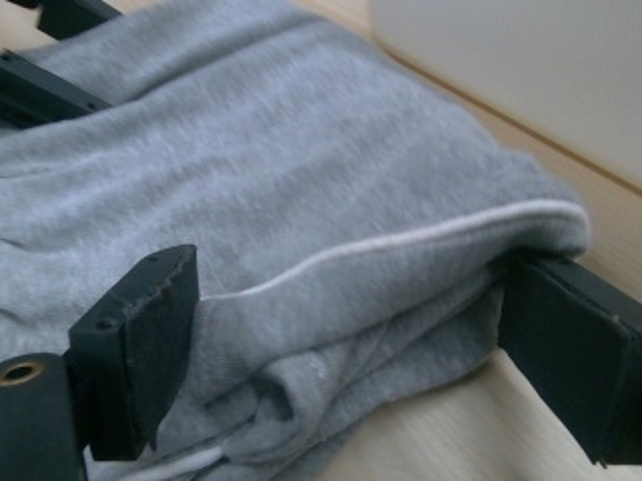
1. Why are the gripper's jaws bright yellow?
They aren't yellow; they're black.
2. Estimate how far the point at column 135, row 387 lies from the point at column 436, row 405 in the physical scene. Report lengths in cm.
approx 7.1 cm
3. From this vantage point, how far off is the point at column 79, row 145, in cm?
Maybe 14.8 cm.
4. Determine the distance from the cloth seen at column 368, row 301 to the point at column 45, row 93. Report lengths in cm.
The distance is about 11.6 cm.
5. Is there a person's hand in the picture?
No, there's no hand in view.
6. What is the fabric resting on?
The fabric is lying on a pale, wood-look surface.
